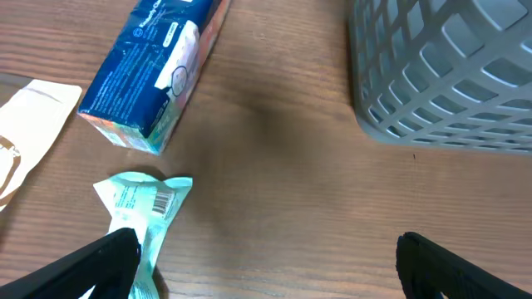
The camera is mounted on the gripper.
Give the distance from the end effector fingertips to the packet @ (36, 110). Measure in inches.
10.8 in

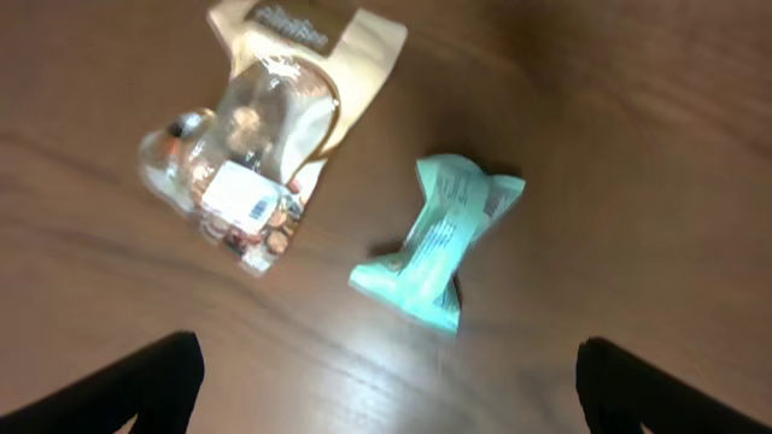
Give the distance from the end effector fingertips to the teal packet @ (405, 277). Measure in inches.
7.2 in

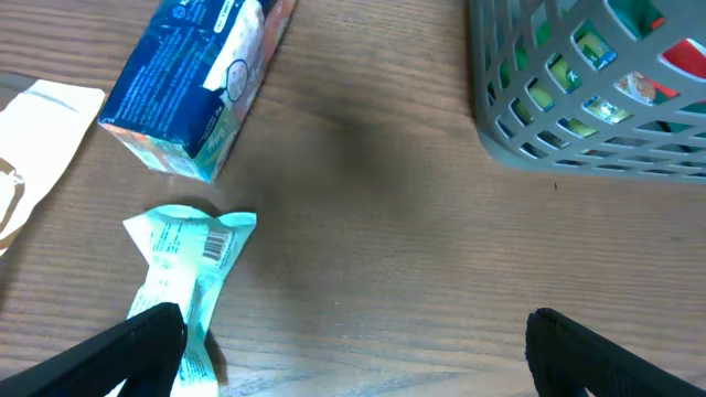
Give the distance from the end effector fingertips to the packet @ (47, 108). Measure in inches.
11.1 in

